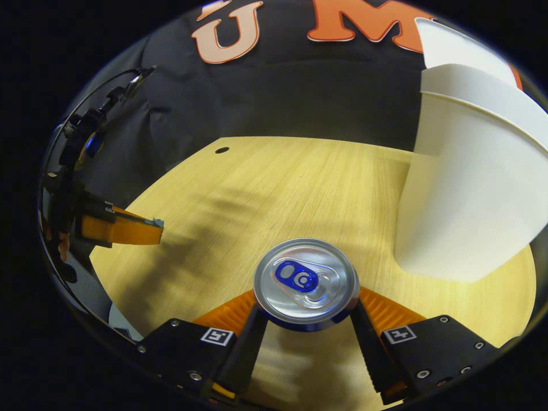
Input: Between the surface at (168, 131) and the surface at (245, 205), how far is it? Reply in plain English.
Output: My estimate is 19.2 in.
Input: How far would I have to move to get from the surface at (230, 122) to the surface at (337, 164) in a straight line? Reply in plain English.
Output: Just about 16.3 in.
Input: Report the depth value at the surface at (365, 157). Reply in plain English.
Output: 14.8 in, roughly.
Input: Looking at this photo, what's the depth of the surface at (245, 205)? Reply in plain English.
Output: That's 12.3 in.
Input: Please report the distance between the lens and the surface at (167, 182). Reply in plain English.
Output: Approximately 18.5 in.
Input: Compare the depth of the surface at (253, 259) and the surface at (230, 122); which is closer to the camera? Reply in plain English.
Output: The surface at (253, 259) is closer to the camera.
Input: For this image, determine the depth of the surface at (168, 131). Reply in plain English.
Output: Roughly 20.3 in.
